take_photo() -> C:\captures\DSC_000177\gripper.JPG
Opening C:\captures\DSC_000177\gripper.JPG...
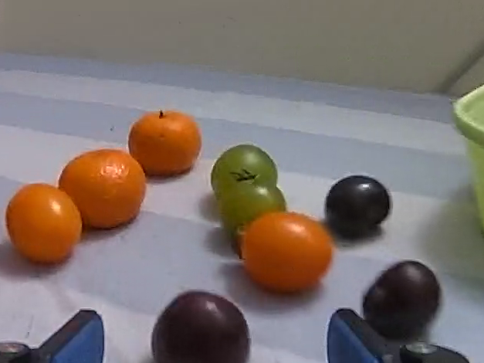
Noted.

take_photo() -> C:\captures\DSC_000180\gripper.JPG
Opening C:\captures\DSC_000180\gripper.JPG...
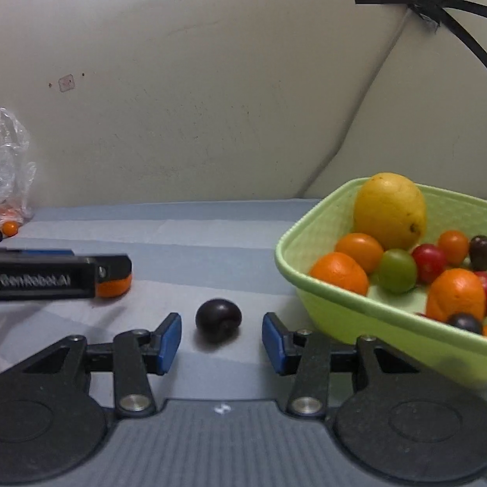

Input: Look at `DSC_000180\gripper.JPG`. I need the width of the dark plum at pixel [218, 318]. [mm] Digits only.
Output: 27
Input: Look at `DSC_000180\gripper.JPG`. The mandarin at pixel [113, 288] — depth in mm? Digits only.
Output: 220
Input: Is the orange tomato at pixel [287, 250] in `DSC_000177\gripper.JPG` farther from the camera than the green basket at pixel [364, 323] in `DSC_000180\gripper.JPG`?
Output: yes
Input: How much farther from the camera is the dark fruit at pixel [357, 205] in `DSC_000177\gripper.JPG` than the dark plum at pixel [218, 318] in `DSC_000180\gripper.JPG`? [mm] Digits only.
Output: 70
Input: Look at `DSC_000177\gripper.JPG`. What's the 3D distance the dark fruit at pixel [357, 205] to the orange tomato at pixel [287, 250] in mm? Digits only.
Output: 49
